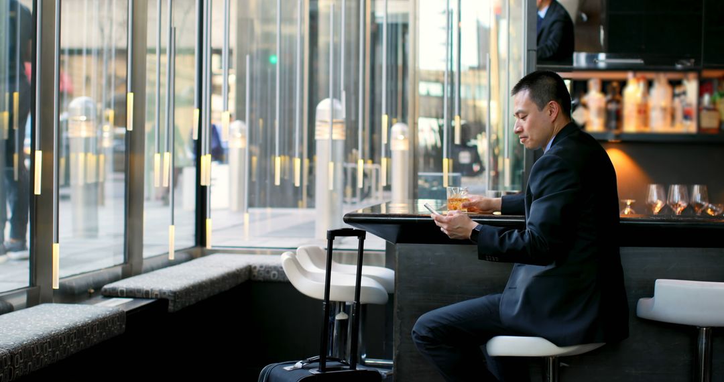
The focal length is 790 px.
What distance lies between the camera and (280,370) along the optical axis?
122 inches

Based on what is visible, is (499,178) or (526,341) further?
(499,178)

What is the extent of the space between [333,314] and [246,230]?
182 cm

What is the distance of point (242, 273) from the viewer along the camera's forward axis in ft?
15.1

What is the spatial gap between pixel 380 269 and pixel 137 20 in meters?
1.83

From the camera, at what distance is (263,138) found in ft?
16.6

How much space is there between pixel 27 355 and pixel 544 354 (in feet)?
5.46

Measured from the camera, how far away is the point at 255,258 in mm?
4902

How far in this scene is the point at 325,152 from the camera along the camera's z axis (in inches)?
195

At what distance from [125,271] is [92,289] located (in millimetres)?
347

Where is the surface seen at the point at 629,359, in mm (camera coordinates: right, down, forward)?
(964, 607, 2854)

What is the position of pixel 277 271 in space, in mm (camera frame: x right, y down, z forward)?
(-499, 475, 4703)

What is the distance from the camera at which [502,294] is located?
104 inches

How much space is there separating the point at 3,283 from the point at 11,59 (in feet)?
2.94

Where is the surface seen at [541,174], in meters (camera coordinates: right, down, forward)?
(0.55, -0.05, 2.45)

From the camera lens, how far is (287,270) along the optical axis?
3230 mm

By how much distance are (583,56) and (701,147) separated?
109cm

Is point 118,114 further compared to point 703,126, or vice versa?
point 703,126

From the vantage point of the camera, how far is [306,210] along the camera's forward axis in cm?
502

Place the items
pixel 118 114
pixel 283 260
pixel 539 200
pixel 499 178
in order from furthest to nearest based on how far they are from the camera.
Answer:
pixel 499 178 > pixel 118 114 > pixel 283 260 > pixel 539 200

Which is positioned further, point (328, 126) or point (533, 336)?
point (328, 126)

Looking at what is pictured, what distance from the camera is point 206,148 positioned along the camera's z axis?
4715 mm

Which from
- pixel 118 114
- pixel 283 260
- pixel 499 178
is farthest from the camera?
pixel 499 178
